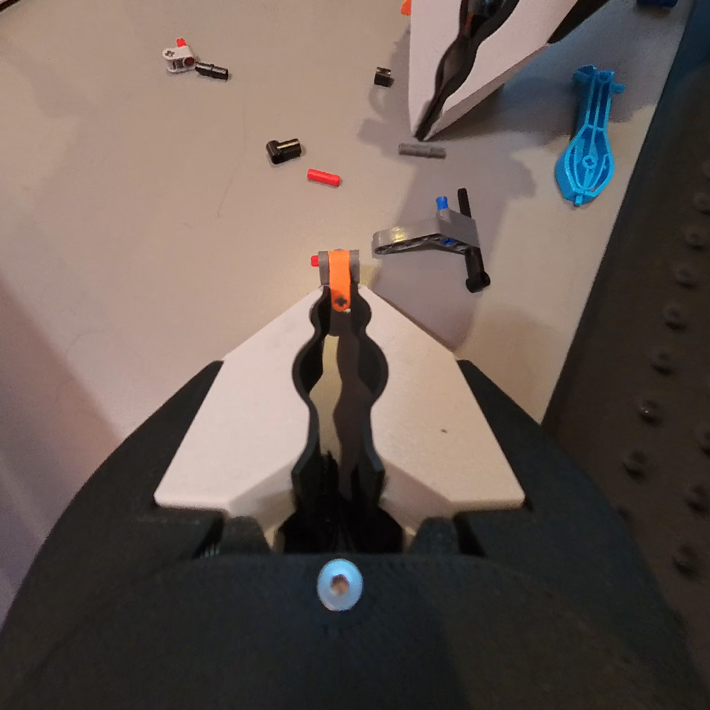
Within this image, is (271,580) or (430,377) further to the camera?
(430,377)

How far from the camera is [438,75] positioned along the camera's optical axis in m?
0.155

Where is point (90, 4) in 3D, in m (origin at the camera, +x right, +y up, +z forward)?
(-0.146, 0.194, 0.185)

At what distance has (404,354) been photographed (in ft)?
0.319

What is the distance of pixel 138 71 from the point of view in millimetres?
179

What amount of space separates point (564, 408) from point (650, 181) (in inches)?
5.12

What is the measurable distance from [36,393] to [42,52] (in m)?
0.178

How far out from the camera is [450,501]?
0.066 m

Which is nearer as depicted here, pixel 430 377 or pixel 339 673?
pixel 339 673

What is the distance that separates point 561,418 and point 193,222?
180mm

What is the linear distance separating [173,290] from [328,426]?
88 mm

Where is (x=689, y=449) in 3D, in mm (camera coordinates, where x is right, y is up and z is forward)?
(126, -35, 147)

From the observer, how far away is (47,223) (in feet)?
0.512

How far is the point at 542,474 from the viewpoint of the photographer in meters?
0.071

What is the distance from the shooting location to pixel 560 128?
0.203 meters

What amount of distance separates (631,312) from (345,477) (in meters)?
0.139

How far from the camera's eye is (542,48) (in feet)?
0.460

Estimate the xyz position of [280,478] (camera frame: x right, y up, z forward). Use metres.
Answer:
(-0.014, -0.022, 0.069)

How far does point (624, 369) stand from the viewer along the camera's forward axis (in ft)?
0.506

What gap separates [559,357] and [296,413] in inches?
5.48

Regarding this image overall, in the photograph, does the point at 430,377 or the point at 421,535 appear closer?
the point at 421,535
